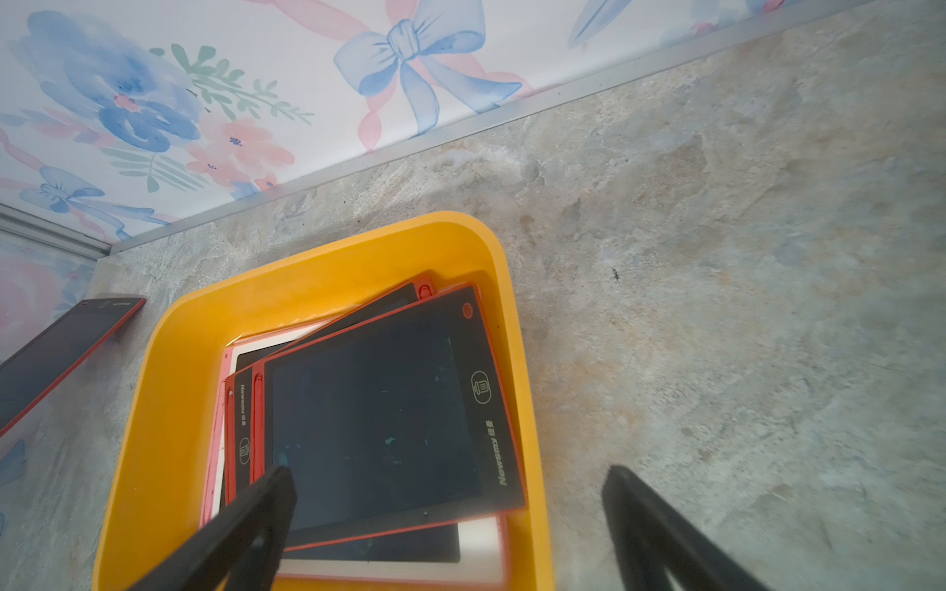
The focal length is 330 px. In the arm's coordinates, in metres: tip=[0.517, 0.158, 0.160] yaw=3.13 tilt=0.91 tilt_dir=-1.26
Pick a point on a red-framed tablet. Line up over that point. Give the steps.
Red-framed tablet: at (382, 413)
Where the gripper would land: (541, 460)
Error right in the image ≈ -0.108 m
Error up in the image ≈ 0.028 m
Image right, in the arm's axes = (cos(yaw), sin(yaw)) = (cos(3.13), sin(3.13)) = (-1.000, 0.012)
Image up, in the arm's axes = (-sin(yaw), cos(yaw)) = (-0.012, -1.000)
Move = error right × image right + error up × image up = -0.108 × (-1.000, 0.012) + 0.028 × (-0.012, -1.000) = (0.108, -0.029) m
Target = tip + move = (0.517, 0.158) + (0.108, -0.029) = (0.625, 0.129) m
Length of the move = √(0.108² + (-0.029)²) = 0.112 m
Lined up already (within 0.02 m)? 0.112 ≥ 0.02, so no
